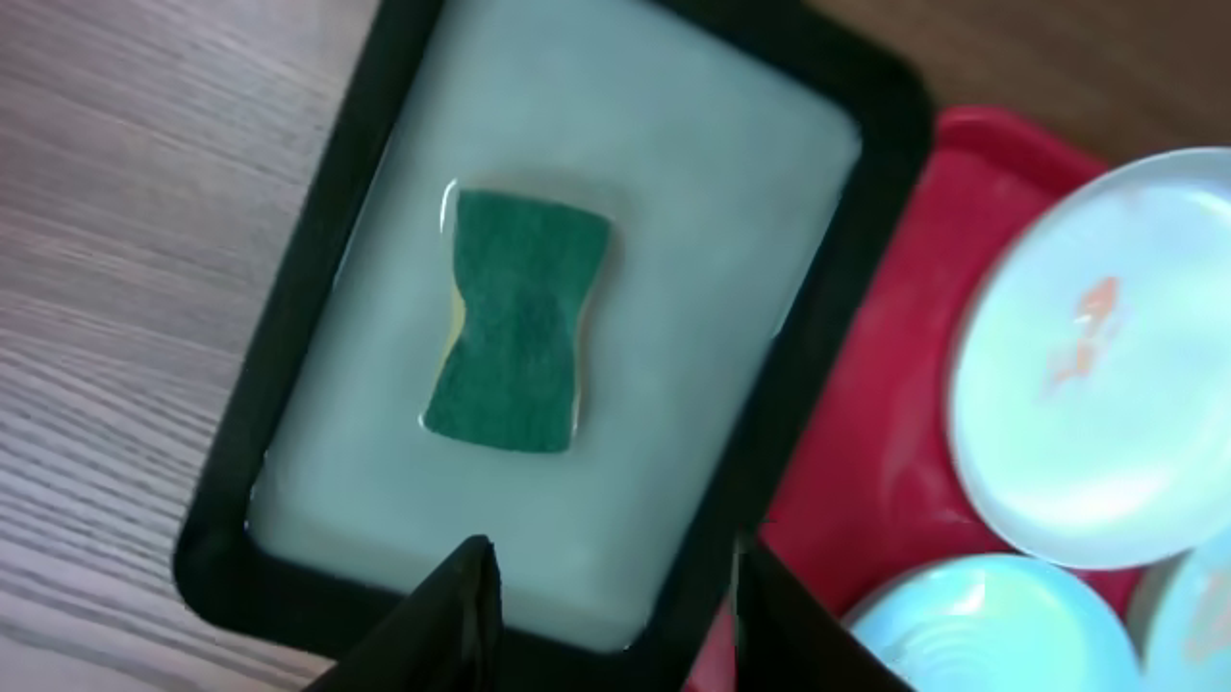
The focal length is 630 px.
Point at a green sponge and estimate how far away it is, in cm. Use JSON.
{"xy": [527, 241], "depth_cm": 21.5}
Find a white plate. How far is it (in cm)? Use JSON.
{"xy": [1091, 366], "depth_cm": 28.7}
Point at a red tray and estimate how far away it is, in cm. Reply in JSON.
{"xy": [874, 518], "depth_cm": 28.7}
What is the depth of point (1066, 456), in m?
0.295
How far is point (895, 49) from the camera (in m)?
0.258
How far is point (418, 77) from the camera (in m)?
0.230
